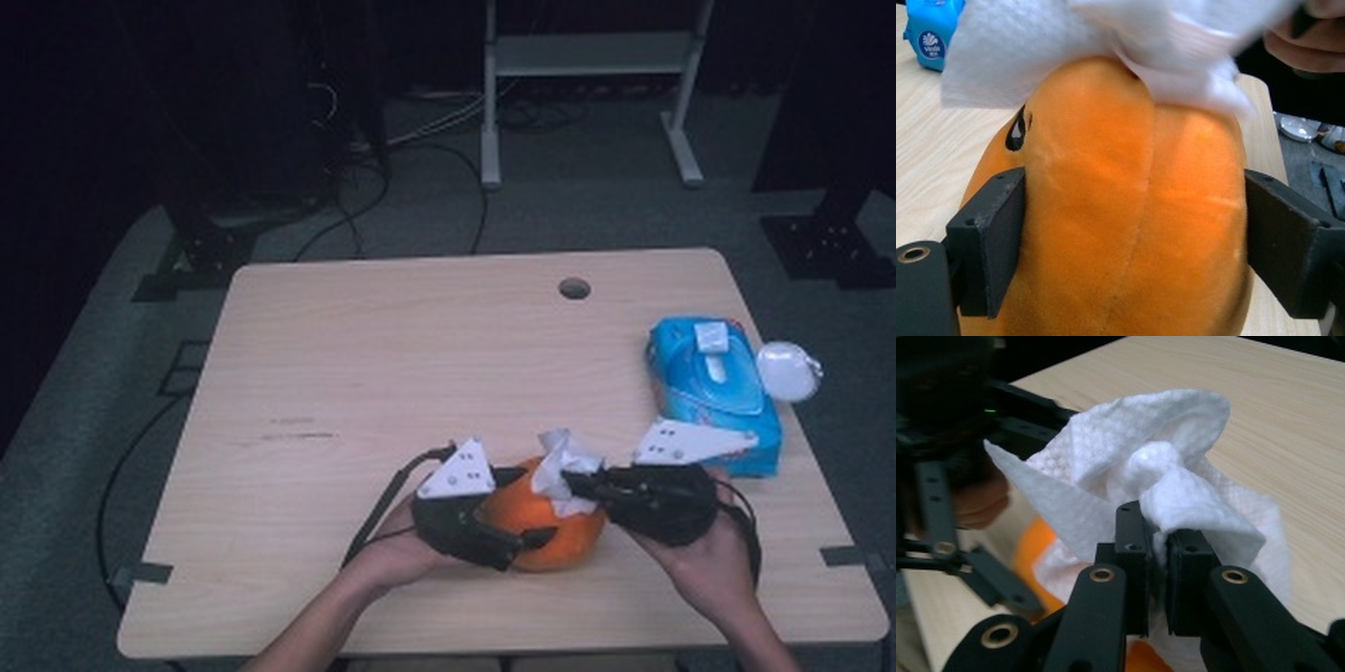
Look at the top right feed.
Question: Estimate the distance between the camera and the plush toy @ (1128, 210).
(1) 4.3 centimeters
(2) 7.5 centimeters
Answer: (2) 7.5 centimeters

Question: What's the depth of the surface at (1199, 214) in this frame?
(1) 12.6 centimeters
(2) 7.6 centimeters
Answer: (2) 7.6 centimeters

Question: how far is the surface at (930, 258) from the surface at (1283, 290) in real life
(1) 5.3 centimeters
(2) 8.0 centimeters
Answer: (2) 8.0 centimeters

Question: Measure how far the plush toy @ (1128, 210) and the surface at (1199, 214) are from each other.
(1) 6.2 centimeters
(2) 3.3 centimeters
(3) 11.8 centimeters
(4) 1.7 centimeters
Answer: (4) 1.7 centimeters

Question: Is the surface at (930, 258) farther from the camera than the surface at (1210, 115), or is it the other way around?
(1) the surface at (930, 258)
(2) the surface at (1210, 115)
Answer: (2) the surface at (1210, 115)

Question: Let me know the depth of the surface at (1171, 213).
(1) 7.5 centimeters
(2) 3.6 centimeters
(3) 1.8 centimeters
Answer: (1) 7.5 centimeters

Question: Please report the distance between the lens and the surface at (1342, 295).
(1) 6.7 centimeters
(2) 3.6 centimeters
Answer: (1) 6.7 centimeters

